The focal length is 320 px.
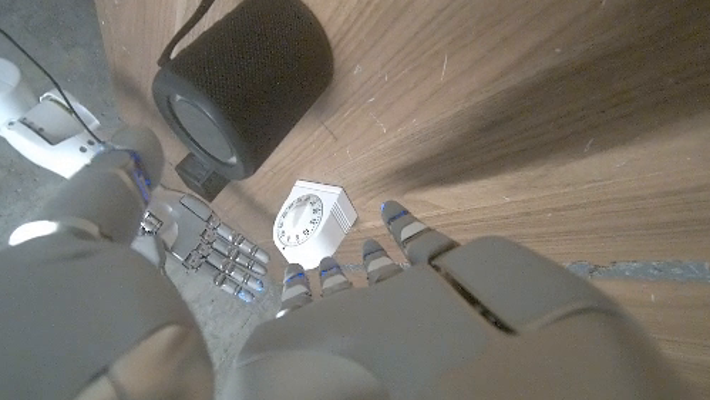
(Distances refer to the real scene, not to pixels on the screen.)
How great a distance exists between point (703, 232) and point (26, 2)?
127.7cm

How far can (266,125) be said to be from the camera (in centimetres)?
20.5

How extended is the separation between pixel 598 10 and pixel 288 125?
171 mm

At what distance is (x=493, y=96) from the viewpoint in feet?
0.631

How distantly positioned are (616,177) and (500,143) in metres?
0.061

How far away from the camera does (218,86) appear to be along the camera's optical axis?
18.1 centimetres

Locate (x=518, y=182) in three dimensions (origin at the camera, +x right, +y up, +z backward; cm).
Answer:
(11.0, 1.0, -22.5)

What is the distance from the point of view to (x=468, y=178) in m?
0.248

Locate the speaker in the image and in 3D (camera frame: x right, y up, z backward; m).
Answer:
(244,81), at (-0.068, 0.065, -0.189)

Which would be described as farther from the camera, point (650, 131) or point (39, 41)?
point (39, 41)

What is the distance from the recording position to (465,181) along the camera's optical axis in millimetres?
250

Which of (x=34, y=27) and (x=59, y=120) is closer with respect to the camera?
(x=59, y=120)

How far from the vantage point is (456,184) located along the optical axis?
0.259 meters

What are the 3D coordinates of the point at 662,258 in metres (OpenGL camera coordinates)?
(0.185, -0.033, -0.207)

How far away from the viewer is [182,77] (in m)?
0.175

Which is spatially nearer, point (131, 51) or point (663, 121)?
point (663, 121)

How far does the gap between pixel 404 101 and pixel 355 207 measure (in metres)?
0.162

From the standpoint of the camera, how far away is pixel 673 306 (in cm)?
22.6
